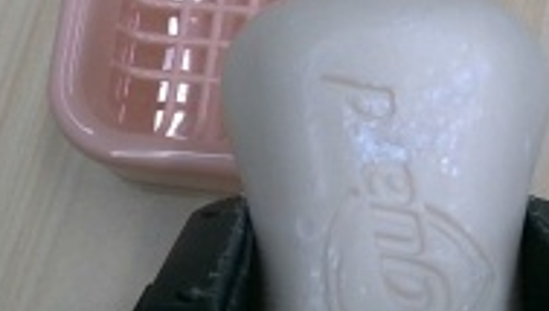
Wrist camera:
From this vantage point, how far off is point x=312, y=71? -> Roughly 7.6 cm.
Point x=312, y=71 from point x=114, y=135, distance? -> About 8.5 cm.
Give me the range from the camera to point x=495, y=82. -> Its depth is about 7.5 cm.
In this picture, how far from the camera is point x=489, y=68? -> Somewhere near 7.5 cm.
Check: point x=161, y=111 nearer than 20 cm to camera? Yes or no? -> yes
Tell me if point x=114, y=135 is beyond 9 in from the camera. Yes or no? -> no
